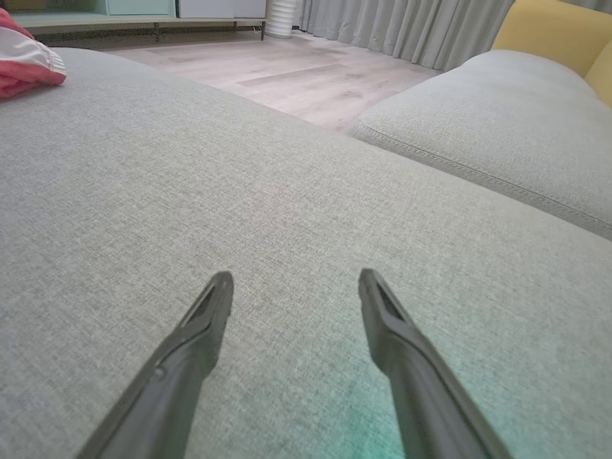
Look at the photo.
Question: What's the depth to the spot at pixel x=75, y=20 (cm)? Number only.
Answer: 158.6

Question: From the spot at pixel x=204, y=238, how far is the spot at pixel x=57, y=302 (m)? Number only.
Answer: 0.063

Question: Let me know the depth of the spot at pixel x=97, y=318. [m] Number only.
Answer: 0.109

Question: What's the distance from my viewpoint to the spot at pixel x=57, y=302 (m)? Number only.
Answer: 0.112

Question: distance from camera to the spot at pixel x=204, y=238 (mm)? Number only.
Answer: 150

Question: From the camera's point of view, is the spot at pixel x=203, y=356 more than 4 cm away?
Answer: Yes.

